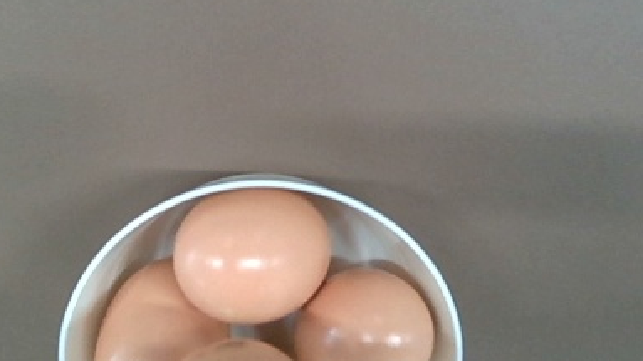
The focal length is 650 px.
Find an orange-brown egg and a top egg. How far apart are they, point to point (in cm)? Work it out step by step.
Orange-brown egg: at (151, 326), depth ≈ 19.1 cm
Top egg: at (252, 245), depth ≈ 18.2 cm
Offset in the image plane ≈ 3.9 cm
Depth offset = 19.1 − 18.2 = 0.9 cm
Total distance = √(offset in the image plane² + depth offset²) = √(3.9² + 0.9²) = 4.0 cm
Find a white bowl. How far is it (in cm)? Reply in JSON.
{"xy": [365, 234], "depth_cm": 21.1}
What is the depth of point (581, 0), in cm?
21.0
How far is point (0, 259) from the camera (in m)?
0.229
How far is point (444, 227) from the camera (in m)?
0.231
